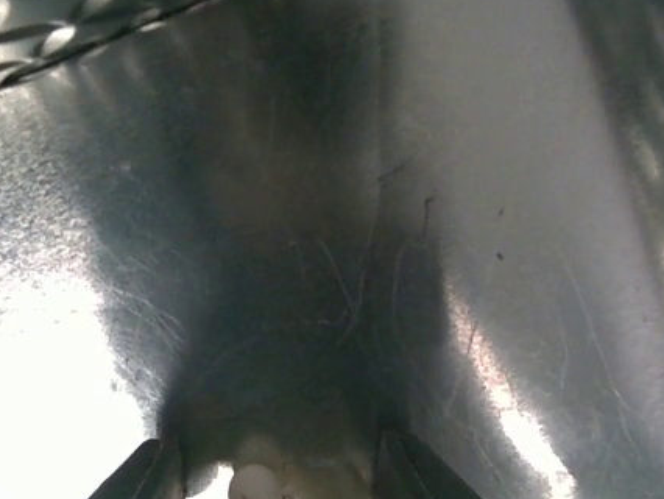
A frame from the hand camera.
### Compute the depth of pixel 279,323 in camera coordinates. No need to be exact.
About 0.09 m

### I want to know how far pixel 127,161 is from the camera. No need to be exact.
About 0.08 m

### Can you tell how far pixel 527,194 is from the camera? No need to be exact.
About 0.09 m

